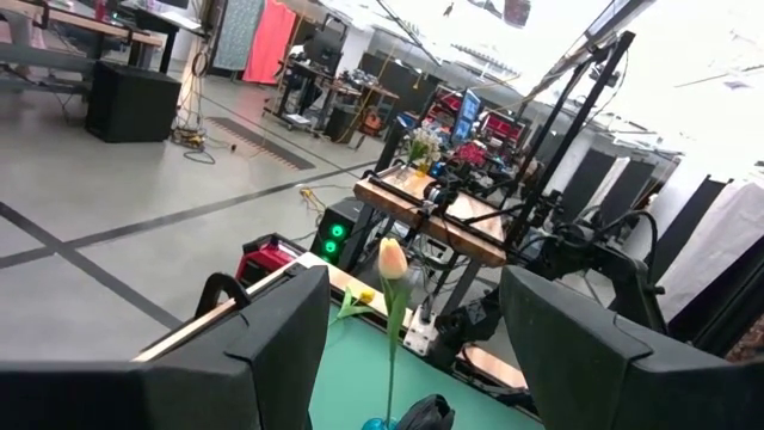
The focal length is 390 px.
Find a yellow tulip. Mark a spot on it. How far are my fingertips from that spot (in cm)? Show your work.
Where the fingertips would meet: pixel (420, 285), depth ≈ 11.0 cm
Yellow tulip: pixel (394, 266), depth ≈ 41.9 cm
Forward = object depth - fingertip depth = 41.9 - 11.0 = 30.9 cm
Right of the fingertips ≈ 0.1 cm
Down from the fingertips ≈ 3.4 cm
Straight-line distance = sqrt(forward^2 + right^2 + down^2) = sqrt(30.9^2 + 0.1^2 + 3.4^2) = 31.1 cm
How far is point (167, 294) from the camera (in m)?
1.855
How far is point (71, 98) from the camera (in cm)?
332.0
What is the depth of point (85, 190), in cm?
234.3
